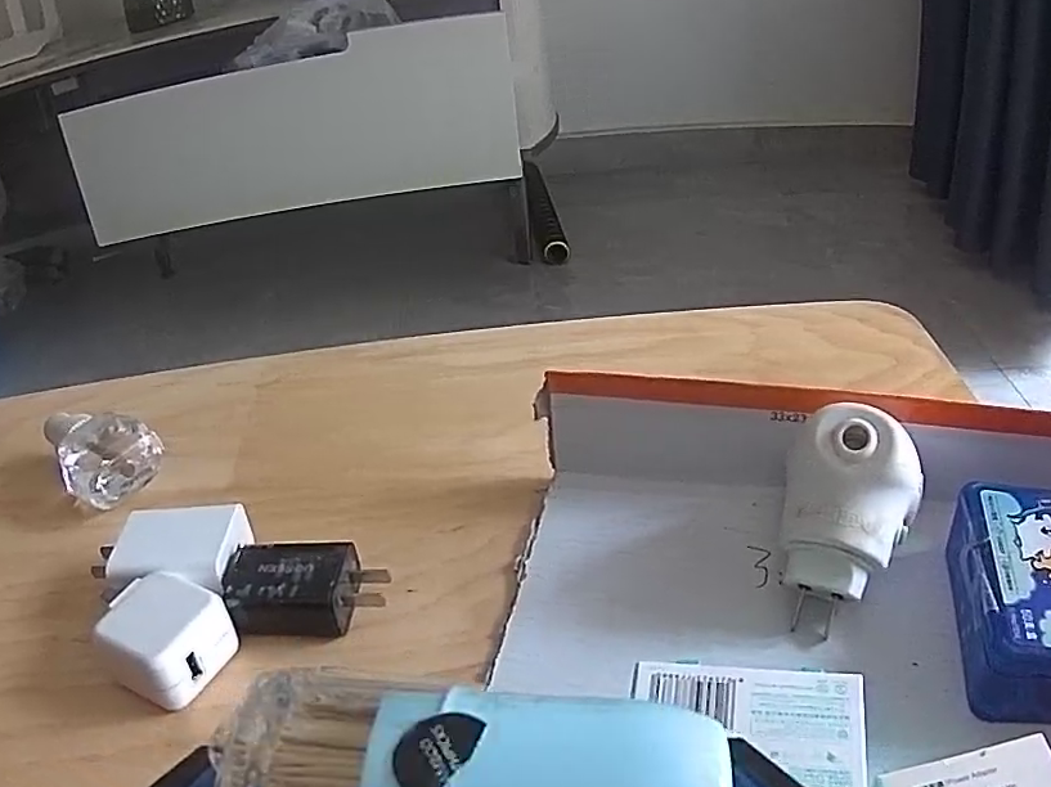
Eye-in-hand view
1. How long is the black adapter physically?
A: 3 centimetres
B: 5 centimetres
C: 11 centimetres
B
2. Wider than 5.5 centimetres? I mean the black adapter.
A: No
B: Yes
A
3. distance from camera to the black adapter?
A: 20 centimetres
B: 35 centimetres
B
